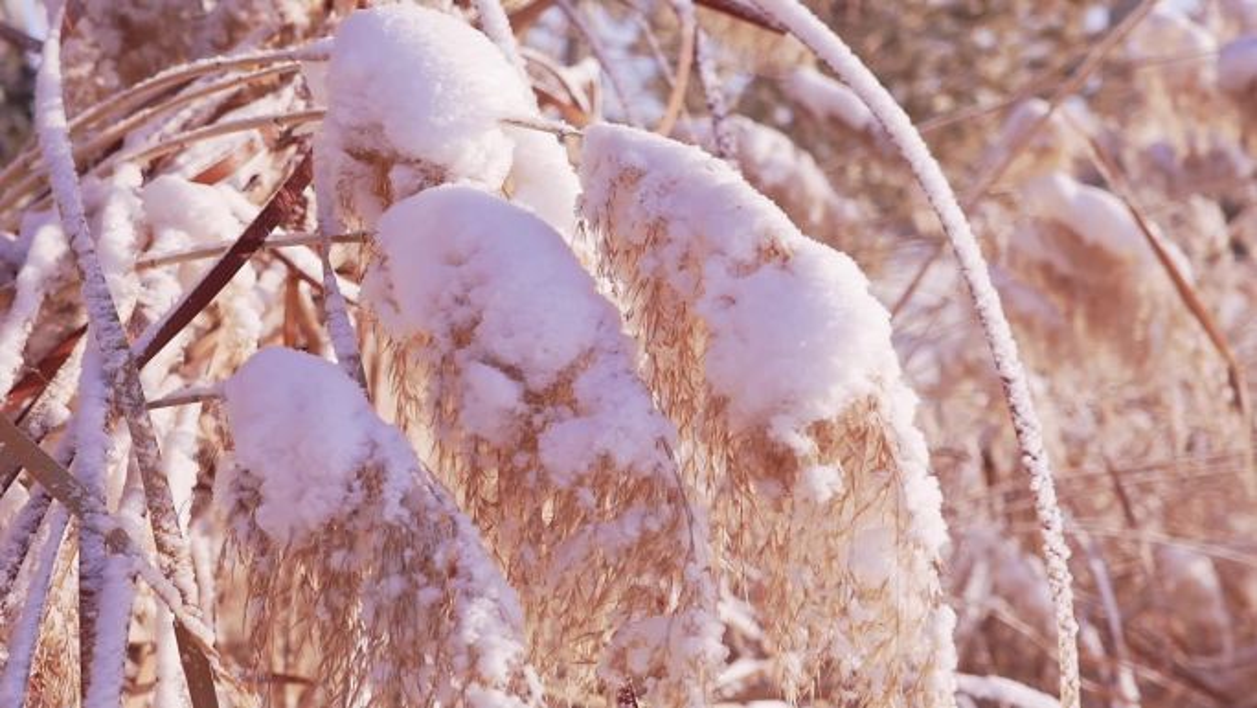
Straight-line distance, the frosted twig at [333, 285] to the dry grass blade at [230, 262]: 10 cm.
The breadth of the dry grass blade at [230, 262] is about 1 cm.
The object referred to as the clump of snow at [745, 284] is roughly 12 cm long.
